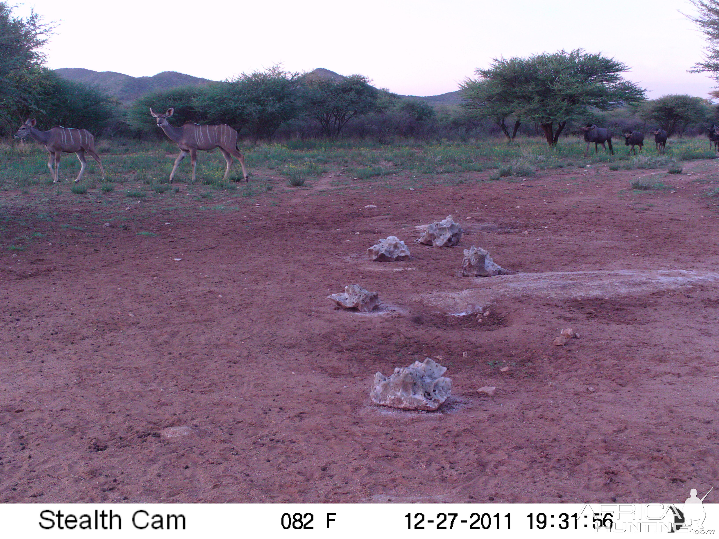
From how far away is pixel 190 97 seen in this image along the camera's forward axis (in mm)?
32344

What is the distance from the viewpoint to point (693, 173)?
15.1 m

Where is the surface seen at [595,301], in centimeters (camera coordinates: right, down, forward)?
(237, 32, 552)

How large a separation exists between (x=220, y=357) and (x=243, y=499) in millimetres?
1905

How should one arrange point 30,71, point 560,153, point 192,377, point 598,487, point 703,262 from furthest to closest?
1. point 560,153
2. point 30,71
3. point 703,262
4. point 192,377
5. point 598,487

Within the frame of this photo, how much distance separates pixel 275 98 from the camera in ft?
99.6

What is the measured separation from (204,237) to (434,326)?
4.97m

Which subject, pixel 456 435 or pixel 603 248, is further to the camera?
pixel 603 248

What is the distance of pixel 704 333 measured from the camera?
15.2 feet

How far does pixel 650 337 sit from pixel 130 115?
3210 cm

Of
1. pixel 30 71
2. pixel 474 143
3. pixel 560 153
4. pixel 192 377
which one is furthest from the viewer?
pixel 474 143

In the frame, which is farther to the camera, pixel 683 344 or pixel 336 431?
pixel 683 344

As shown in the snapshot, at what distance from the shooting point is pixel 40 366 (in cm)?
397

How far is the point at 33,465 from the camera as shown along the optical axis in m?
2.71

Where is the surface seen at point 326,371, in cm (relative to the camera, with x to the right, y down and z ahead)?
(-24, 76, 409)

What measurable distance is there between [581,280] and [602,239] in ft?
9.14

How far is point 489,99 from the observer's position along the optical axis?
28.0 m

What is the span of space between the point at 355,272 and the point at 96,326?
297 cm

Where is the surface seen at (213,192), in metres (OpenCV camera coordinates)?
(-3.45, -1.80, 12.96)

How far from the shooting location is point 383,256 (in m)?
7.30

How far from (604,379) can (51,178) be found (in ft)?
46.3

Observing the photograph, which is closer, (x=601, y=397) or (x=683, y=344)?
(x=601, y=397)

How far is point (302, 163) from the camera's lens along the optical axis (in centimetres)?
1939
